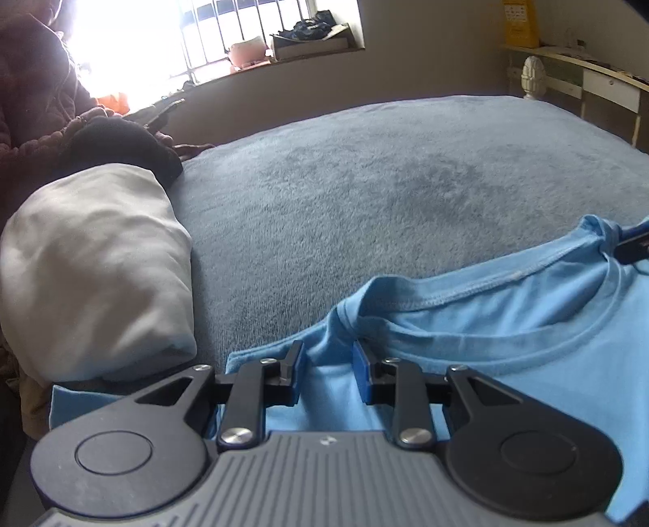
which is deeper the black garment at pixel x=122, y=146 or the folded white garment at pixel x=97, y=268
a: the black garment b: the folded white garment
a
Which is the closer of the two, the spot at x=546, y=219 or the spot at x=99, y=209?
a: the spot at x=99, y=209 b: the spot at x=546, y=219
a
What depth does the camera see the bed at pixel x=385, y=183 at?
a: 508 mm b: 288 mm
b
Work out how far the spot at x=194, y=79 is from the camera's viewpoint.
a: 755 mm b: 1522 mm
b
